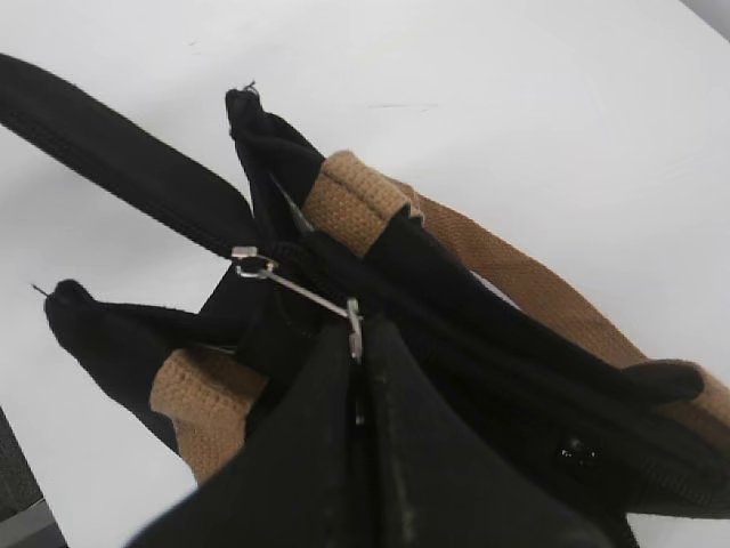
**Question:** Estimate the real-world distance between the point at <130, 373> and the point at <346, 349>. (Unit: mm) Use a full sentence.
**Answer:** The Euclidean distance from the point at <130, 373> to the point at <346, 349> measures 106 millimetres.

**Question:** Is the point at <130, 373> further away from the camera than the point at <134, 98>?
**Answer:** no

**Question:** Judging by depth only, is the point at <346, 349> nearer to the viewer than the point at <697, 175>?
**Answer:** yes

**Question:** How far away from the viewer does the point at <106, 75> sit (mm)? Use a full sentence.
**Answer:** From the lens, the point at <106, 75> is about 444 millimetres away.

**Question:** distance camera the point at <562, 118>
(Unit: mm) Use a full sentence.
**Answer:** The z-distance from the camera to the point at <562, 118> is 413 millimetres.

